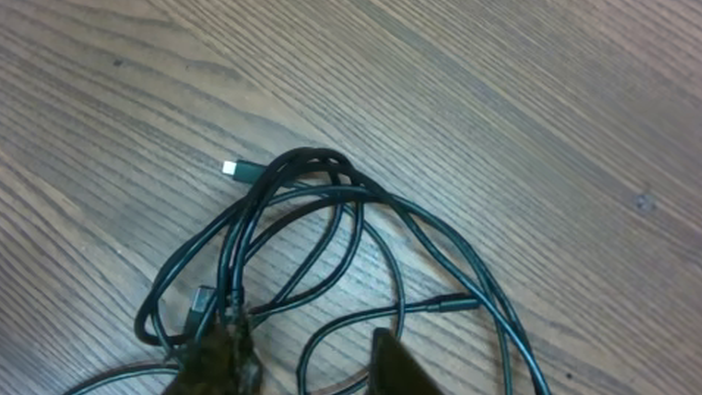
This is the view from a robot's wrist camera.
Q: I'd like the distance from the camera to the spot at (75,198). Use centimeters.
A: roughly 25.5 centimeters
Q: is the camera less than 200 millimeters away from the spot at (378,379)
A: yes
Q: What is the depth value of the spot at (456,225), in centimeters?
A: roughly 29.2 centimeters
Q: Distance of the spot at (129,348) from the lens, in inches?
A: roughly 9.9 inches
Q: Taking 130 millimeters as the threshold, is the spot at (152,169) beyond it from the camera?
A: yes
